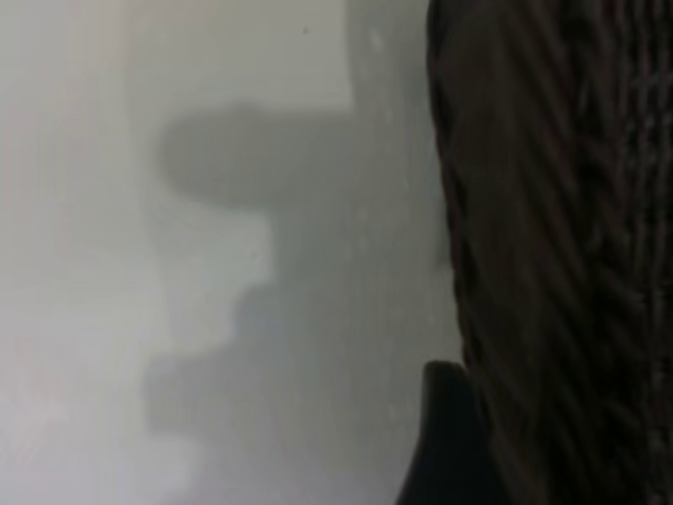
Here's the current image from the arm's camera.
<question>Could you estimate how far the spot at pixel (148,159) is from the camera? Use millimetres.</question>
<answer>211</answer>
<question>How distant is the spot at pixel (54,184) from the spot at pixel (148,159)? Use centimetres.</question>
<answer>3.1</answer>
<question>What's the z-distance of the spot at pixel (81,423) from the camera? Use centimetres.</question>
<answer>21.7</answer>
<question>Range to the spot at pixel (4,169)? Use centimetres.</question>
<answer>20.7</answer>
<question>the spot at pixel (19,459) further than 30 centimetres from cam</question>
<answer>no</answer>
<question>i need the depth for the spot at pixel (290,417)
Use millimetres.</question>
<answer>222</answer>
